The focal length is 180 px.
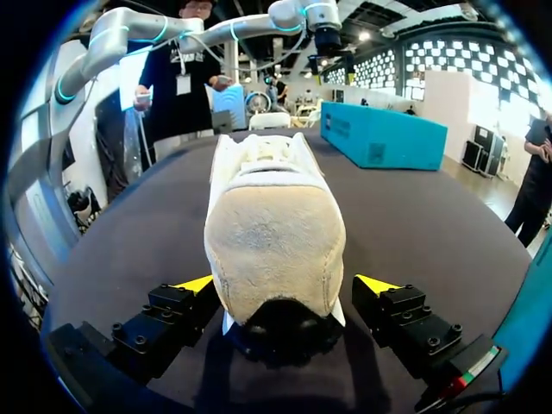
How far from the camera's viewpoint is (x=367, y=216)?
23.9 centimetres

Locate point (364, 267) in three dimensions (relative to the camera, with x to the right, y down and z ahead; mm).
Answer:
(78, 57, 168)

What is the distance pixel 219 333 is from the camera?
0.115 meters

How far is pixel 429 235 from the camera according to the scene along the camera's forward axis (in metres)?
0.195

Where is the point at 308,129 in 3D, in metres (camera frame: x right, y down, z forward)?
(0.096, -0.391, 0.796)

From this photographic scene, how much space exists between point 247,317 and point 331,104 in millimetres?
594

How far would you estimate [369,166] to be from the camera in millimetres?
381

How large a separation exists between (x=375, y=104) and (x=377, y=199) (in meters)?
6.373

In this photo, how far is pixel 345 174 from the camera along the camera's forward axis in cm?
35.4

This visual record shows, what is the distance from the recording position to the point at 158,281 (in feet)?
0.493

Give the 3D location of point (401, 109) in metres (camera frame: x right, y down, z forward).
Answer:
(3.767, -3.397, 4.462)

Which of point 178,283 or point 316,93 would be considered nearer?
point 178,283

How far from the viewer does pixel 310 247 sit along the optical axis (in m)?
0.065

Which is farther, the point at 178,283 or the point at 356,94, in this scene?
the point at 356,94

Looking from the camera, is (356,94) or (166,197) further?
(356,94)

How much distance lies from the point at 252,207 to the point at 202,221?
8.23 inches

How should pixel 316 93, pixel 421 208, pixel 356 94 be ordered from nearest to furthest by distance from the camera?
pixel 421 208 < pixel 356 94 < pixel 316 93

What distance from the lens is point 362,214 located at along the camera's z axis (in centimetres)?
24.2

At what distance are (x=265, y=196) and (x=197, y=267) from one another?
0.155 metres

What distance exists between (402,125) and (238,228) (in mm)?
433

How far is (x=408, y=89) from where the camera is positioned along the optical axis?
3.921 metres

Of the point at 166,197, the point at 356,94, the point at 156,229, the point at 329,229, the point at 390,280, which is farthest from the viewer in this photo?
the point at 356,94

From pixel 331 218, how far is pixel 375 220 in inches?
7.73
